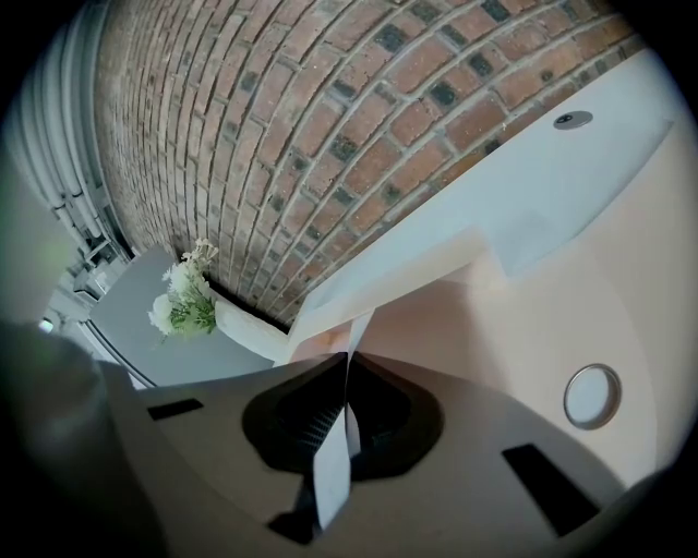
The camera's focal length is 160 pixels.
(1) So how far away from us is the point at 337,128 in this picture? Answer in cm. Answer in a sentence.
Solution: The range from the camera to the point at 337,128 is 22.3 centimetres.
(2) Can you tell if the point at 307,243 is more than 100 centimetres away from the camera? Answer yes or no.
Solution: no
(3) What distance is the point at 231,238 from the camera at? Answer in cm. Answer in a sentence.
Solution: The z-distance from the camera to the point at 231,238 is 48.1 centimetres.
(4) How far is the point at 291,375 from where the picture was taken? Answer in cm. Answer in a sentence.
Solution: Looking through the camera, the point at 291,375 is about 7.1 centimetres away.
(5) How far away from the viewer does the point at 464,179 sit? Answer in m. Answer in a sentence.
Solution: The point at 464,179 appears at a camera distance of 0.207 metres.
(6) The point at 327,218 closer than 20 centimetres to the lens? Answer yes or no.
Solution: no
